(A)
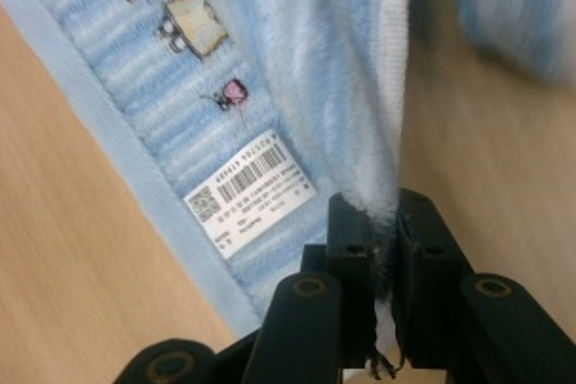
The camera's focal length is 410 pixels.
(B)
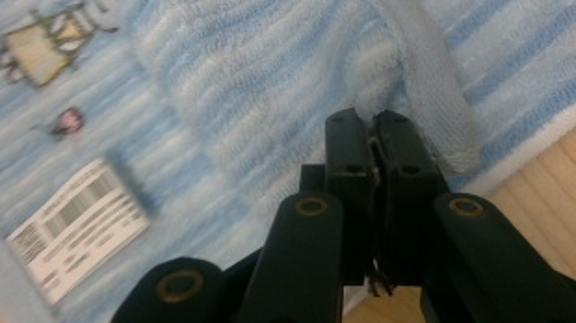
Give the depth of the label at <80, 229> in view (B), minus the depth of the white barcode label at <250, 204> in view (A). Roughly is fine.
-3 centimetres

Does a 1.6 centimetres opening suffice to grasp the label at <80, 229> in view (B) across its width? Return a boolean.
false

